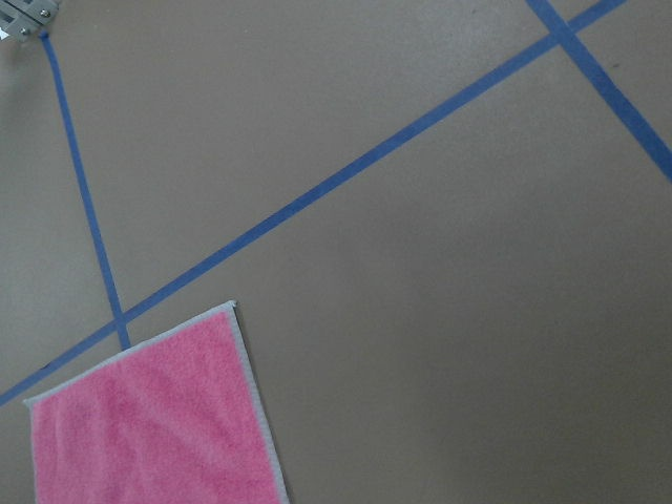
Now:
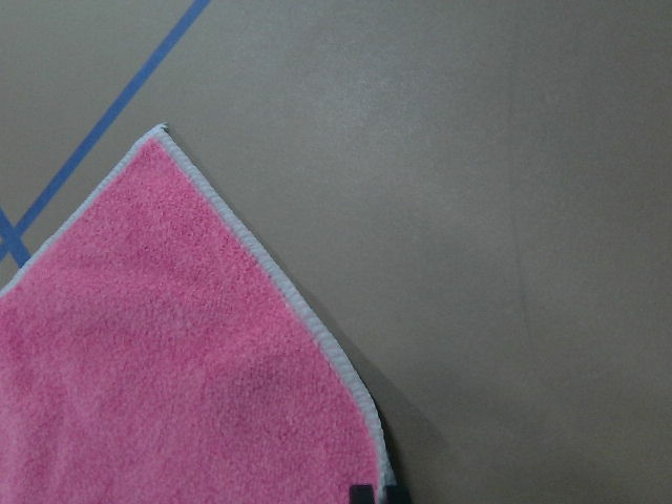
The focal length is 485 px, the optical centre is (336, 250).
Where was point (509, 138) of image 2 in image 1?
[438, 451]
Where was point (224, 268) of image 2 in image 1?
[245, 433]
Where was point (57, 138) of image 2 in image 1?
[162, 257]
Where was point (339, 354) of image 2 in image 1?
out of view
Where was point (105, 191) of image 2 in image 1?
[186, 328]
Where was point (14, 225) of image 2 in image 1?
[123, 312]
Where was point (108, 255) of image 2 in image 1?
[178, 378]
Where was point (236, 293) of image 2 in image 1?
[248, 455]
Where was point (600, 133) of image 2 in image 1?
[489, 483]
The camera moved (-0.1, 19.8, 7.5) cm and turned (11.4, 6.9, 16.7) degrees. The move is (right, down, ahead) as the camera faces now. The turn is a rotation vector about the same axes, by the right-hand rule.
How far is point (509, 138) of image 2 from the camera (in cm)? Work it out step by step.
Same point in image 1: (438, 451)
Lens distortion: small
Corrected for the turn = (438, 451) rotated by (-11.4, -6.9, -16.7) degrees = (458, 533)
Parallax in y = 533 − 138 = 395 px
Pixels from centre = 533 − 250 = 283 px
Depth = (focal length × move down − pixels from centre × move ahead) ÷ parallax = (485 × 19.8 − 283 × 7.5) ÷ 395 = (9603 − 2122.5) ÷ 395 = 7480.5 ÷ 395 = 18.9 cm
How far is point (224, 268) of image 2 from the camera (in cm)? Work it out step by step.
Same point in image 1: (245, 433)
Lens distortion: small
Corrected for the turn = (245, 433) rotated by (-11.4, -6.9, -16.7) degrees = (250, 590)
Parallax in y = 590 − 268 = 322 px
Pixels from centre = 590 − 250 = 340 px
Depth = (focal length × move down − pixels from centre × move ahead) ÷ parallax = (485 × 19.8 − 340 × 7.5) ÷ 322 = (9603 − 2550) ÷ 322 = 7053 ÷ 322 = 21.9 cm
